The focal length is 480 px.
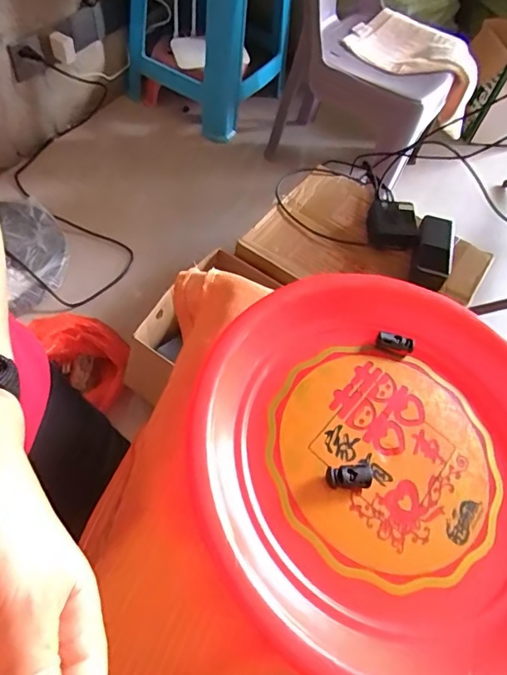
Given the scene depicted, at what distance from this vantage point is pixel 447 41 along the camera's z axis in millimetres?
1035

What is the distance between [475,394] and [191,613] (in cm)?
24.1

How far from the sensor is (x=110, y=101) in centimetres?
127.2

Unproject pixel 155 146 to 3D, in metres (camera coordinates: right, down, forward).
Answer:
(-0.280, -0.544, 1.300)

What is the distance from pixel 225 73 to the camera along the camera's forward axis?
1.123 metres

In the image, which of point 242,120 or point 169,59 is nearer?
point 169,59

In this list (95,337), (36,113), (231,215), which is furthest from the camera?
(231,215)

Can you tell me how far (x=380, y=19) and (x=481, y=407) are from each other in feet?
3.475

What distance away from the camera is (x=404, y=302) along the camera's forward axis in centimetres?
38.3

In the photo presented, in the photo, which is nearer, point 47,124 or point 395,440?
point 395,440

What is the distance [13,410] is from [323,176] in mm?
789

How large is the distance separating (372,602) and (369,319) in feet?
0.610

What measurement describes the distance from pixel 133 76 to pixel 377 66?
64.2cm

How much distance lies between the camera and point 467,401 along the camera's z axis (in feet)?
1.213

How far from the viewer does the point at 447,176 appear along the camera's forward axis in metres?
1.271

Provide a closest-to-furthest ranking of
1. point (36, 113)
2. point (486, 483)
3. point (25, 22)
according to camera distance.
point (486, 483) < point (25, 22) < point (36, 113)

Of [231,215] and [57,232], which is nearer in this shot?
[57,232]

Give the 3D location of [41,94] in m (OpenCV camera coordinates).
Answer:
(-0.511, -0.586, 1.074)

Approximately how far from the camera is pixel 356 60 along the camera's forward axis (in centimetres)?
99.5

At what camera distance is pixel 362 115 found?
0.993 m

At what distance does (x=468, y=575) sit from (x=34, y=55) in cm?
115.1

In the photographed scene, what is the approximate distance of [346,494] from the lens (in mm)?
320

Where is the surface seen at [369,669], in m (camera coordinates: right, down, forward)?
(0.057, 0.163, 0.266)
